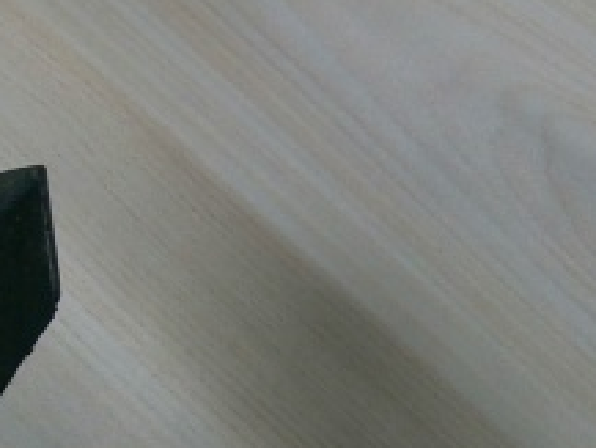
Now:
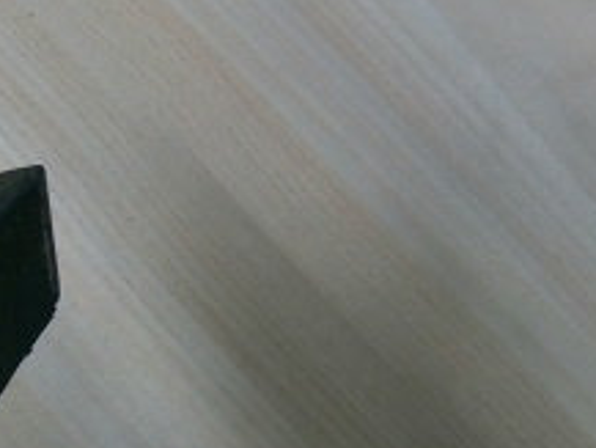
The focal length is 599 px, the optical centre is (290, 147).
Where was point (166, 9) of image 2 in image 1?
[72, 54]
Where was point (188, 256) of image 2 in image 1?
[102, 277]
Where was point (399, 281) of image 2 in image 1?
[297, 283]
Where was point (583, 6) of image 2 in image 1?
[445, 26]
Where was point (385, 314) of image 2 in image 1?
[286, 315]
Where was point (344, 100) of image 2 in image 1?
[238, 124]
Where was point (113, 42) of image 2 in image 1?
[25, 87]
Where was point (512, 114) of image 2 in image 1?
[389, 124]
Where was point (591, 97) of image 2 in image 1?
[458, 105]
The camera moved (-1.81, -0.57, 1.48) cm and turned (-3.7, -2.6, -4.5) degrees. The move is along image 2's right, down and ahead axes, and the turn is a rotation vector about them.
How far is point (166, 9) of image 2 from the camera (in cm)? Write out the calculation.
Same point in image 1: (72, 54)
Lens distortion: small
With the camera's turn undone = (72, 54) rotated by (3.7, 2.6, 4.5) degrees = (109, 0)
Parallax in x = 109 - 166 = -57 px
Pixels from centre = 109 - 290 = -181 px
Depth = (focal length × move right - pixels from centre × move ahead) / parallax = (599 × (-1.81) - (-181) × 1.48) / (-57) = (-1084.19 - (-267.88)) / (-57) = -816.31 / (-57) = 14.3 cm
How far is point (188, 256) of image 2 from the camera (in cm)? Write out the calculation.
Same point in image 1: (102, 277)
Lens distortion: small
With the camera's turn undone = (102, 277) rotated by (3.7, 2.6, 4.5) degrees = (125, 222)
Parallax in x = 125 - 188 = -63 px
Pixels from centre = 125 - 290 = -165 px
Depth = (focal length × move right - pixels from centre × move ahead) / parallax = (599 × (-1.81) - (-165) × 1.48) / (-63) = (-1084.19 - (-244.2)) / (-63) = -839.99 / (-63) = 13.3 cm
